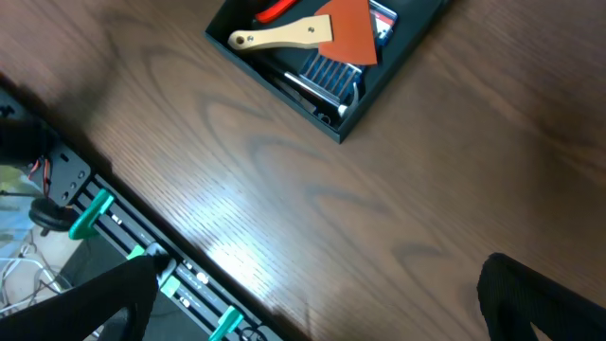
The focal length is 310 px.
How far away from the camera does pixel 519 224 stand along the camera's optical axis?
372mm

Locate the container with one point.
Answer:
(366, 93)

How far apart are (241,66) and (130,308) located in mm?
341

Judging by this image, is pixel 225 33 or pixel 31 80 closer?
pixel 225 33

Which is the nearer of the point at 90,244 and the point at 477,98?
the point at 477,98

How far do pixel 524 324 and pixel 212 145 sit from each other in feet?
1.299

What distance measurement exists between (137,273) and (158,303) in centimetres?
39.1

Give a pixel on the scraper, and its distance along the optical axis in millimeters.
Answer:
(311,33), 371 millimeters

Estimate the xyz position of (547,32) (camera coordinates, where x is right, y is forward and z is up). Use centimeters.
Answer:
(30.8, 37.9, 17.0)

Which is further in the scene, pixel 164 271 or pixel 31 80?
pixel 31 80

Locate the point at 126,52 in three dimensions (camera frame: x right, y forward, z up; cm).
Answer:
(-25.4, 44.6, 17.1)

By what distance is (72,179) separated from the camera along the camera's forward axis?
415mm

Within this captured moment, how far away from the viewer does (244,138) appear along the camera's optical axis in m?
0.419

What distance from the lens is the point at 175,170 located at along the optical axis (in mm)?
429

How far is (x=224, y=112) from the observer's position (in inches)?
16.69

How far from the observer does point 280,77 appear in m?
0.400

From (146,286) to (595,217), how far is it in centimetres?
48.1

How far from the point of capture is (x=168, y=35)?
17.28 inches

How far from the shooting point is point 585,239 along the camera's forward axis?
362 mm
